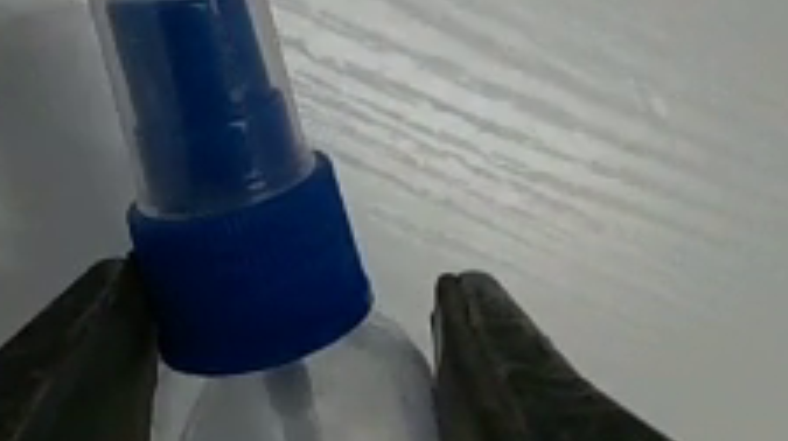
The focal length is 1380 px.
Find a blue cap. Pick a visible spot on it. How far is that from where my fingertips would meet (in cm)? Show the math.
Where the fingertips would meet: at (295, 295), depth ≈ 14.9 cm
Blue cap: at (250, 264), depth ≈ 12.5 cm
Forward = object depth - fingertip depth = 12.5 - 14.9 = -2.4 cm
Right of the fingertips ≈ -0.3 cm
Down from the fingertips ≈ -0.5 cm
Straight-line distance = sqrt(forward^2 + right^2 + down^2) = sqrt((-2.4)^2 + (-0.3)^2 + (-0.5)^2) = 2.5 cm
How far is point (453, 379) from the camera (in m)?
0.129
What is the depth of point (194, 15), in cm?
12.5
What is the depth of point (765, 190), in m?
0.199
